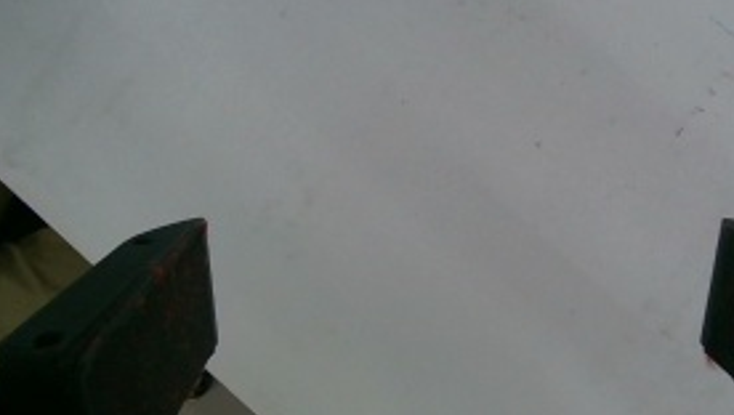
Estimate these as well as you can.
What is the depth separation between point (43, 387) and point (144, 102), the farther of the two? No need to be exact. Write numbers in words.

one hundred eighty-eight millimetres

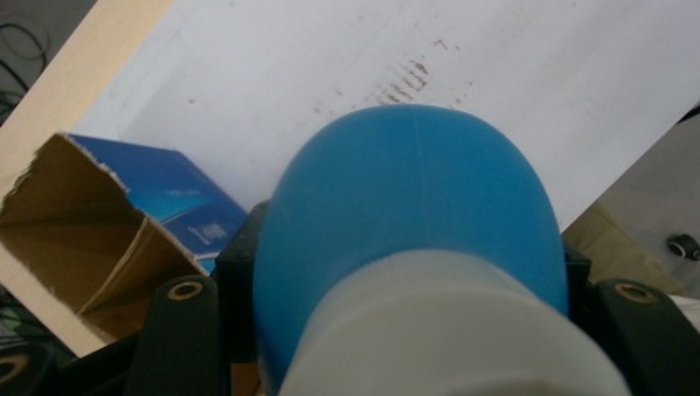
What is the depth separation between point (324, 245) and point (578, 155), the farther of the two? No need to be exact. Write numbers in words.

three hundred one millimetres

